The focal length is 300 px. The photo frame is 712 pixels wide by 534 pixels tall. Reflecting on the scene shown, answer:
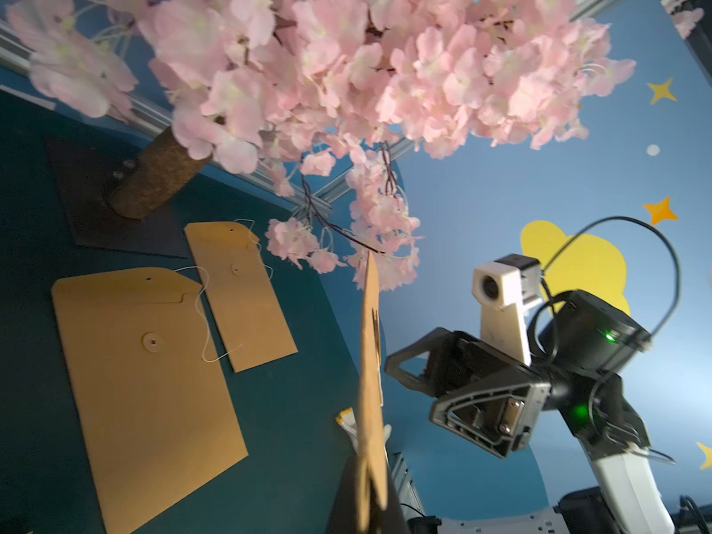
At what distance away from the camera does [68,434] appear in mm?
262

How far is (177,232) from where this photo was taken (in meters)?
0.470

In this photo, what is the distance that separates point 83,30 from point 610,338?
1.480 feet

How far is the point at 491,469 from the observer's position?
0.712 metres

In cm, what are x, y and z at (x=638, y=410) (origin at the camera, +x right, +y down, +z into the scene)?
(61.9, 29.3, 61.3)

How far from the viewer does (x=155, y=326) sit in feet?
1.220

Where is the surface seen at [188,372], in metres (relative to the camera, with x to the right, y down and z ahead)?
(-0.214, 0.128, 0.382)

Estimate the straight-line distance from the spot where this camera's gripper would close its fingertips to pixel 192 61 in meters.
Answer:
0.187

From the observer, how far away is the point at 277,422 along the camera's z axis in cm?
47.3

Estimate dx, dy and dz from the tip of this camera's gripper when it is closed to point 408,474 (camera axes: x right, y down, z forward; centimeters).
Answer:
(14.1, 47.6, 68.9)

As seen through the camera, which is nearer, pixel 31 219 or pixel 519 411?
pixel 519 411

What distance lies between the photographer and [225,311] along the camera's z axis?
48.1 cm

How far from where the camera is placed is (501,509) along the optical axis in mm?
698

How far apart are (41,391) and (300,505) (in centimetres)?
35.3

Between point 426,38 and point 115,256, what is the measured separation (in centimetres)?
40.3

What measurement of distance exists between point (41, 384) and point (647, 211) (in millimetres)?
989

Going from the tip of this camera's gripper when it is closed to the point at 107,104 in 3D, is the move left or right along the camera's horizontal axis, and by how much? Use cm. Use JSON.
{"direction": "left", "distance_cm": 15.3}

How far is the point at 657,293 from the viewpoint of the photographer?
24.15 inches

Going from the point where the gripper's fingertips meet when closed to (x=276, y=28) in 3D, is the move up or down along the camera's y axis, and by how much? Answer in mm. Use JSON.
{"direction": "up", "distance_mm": 215}

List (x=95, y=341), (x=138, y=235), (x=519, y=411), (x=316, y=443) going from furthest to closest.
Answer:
(x=316, y=443) > (x=138, y=235) > (x=95, y=341) > (x=519, y=411)

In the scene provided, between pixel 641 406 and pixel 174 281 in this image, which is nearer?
pixel 174 281

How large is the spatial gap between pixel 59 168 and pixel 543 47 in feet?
1.660

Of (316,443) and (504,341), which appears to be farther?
(316,443)

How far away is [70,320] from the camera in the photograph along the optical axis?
0.301 metres

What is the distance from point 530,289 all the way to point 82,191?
50.1 cm

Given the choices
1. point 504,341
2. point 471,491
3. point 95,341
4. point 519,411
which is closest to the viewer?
point 519,411

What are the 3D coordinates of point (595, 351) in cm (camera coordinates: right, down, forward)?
(23.0, 7.6, 27.4)
